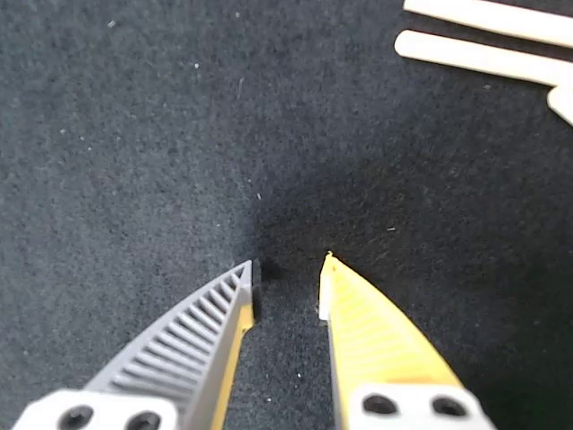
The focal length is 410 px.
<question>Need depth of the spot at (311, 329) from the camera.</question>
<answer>12.8 cm</answer>
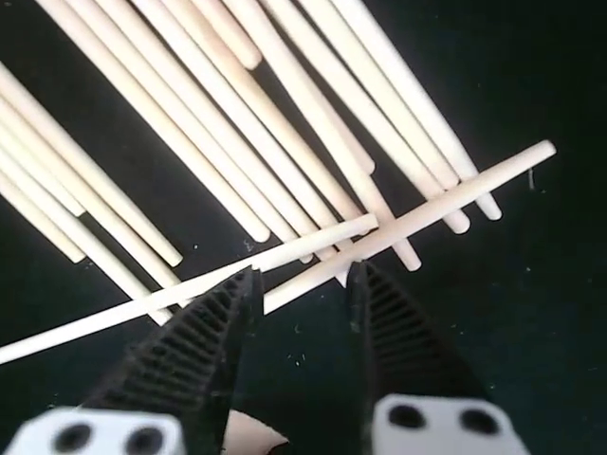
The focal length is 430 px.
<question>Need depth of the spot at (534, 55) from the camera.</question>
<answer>11.2 cm</answer>
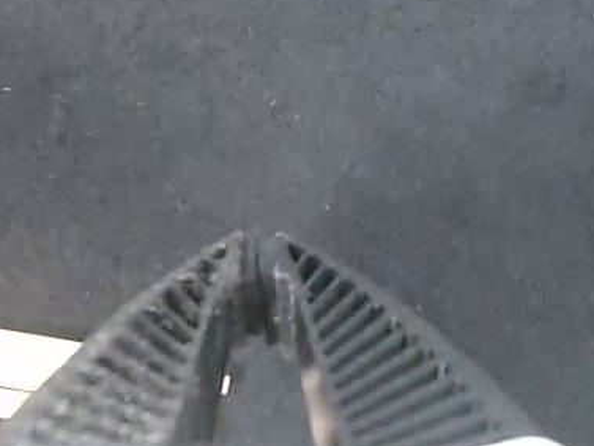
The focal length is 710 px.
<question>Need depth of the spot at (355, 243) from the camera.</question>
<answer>16.3 cm</answer>
